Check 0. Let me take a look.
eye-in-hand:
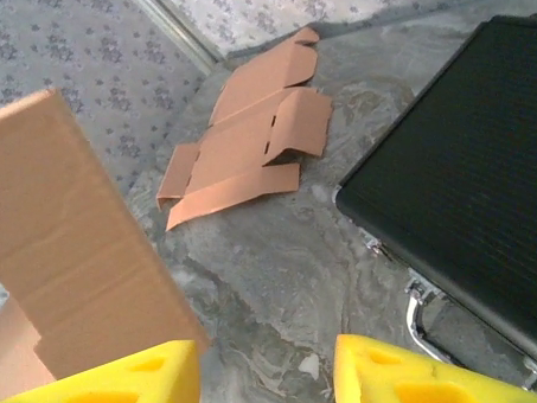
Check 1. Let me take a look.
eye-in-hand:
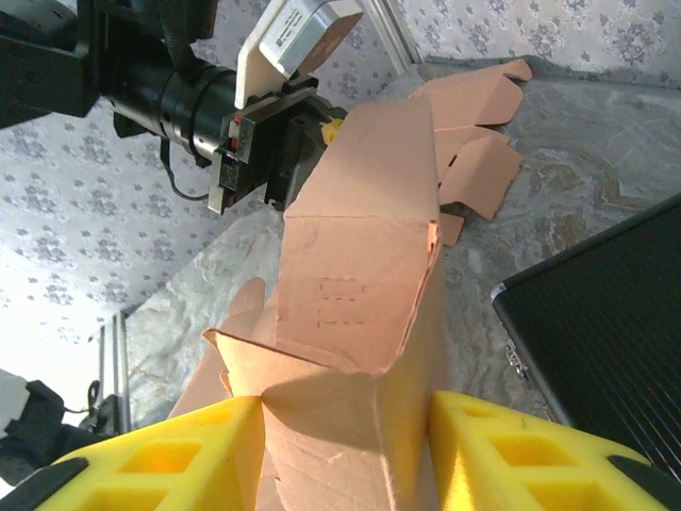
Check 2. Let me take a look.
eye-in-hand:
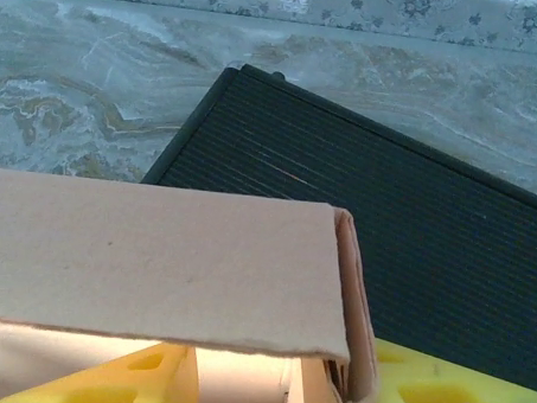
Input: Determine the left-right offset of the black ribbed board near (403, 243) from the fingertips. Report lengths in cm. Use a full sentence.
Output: Lining my fingers up with the black ribbed board near (403, 243) takes a sideways move of 8.6 centimeters right.
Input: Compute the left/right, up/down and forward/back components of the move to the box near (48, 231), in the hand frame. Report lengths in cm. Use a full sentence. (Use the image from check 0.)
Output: The fingertips will meet the box near (48, 231) after a gripper-frame move of 6.3 centimeters left, 0.2 centimeters up and 4.6 centimeters forward.
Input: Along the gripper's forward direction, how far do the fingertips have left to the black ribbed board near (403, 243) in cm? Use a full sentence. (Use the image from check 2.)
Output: Looking down the gripper's axis, the fingertips are behind the black ribbed board near (403, 243) by 17.0 centimeters.
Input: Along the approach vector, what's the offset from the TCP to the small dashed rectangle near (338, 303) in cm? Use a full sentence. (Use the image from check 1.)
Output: The small dashed rectangle near (338, 303) lies ahead of the gripper tips, along the gripper axis, by 0.8 centimeters.
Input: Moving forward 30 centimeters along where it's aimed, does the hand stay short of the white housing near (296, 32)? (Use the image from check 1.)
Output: no
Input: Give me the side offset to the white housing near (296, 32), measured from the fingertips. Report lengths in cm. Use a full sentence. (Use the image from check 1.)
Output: Lining my fingers up with the white housing near (296, 32) takes a sideways move of 2.2 centimeters left.
